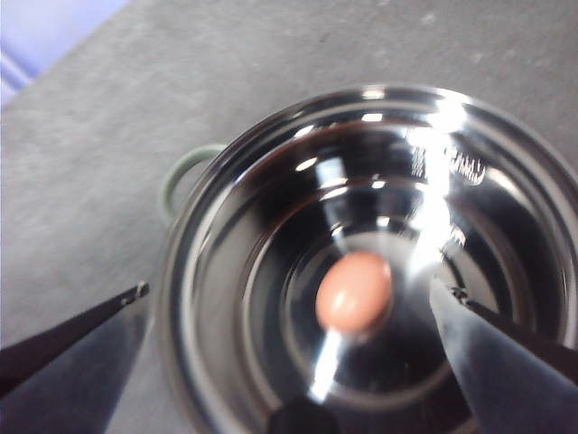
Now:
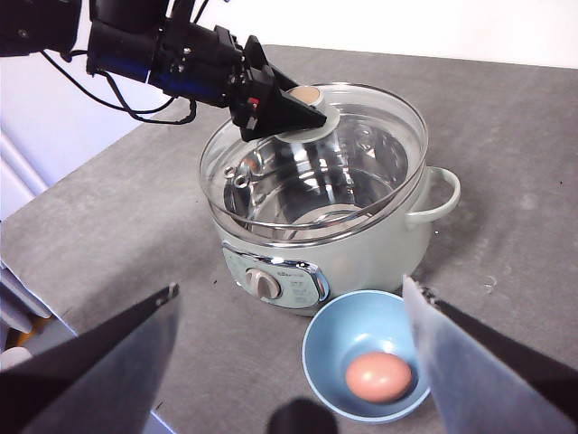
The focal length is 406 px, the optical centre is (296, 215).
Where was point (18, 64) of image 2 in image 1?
out of view
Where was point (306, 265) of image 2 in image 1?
out of view
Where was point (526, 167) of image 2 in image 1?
out of view
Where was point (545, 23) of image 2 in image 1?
out of view
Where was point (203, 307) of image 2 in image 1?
hidden
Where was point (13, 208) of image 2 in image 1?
out of view
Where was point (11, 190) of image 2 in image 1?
out of view
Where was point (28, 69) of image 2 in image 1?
out of view
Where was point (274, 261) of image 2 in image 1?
out of view
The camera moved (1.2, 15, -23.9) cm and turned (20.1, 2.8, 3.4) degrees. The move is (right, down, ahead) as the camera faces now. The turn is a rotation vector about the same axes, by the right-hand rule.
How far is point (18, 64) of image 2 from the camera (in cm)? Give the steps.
In image 1: out of view, so can't triangulate
Depth by eye: about 119.6 cm
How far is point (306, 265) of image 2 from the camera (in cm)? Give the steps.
In image 1: out of view, so can't triangulate
Depth by eye: about 36.8 cm
